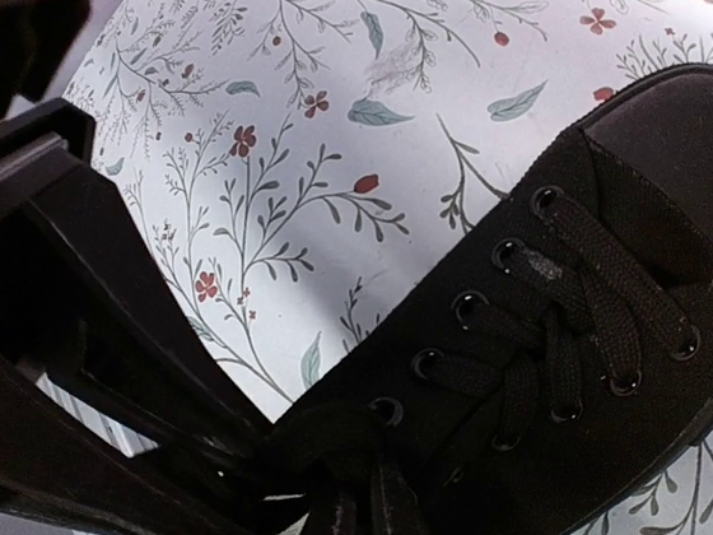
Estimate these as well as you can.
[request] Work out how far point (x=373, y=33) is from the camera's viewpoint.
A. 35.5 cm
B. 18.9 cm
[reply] B
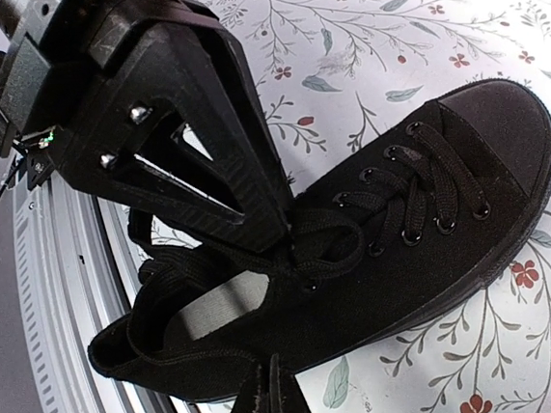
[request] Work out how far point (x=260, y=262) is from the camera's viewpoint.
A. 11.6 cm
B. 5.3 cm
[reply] A
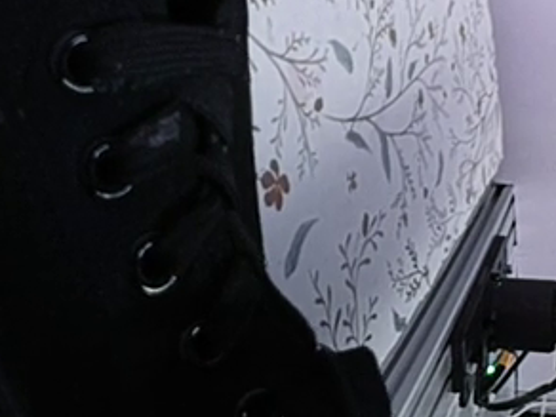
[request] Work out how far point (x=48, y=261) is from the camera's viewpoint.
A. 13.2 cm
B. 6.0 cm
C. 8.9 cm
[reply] C
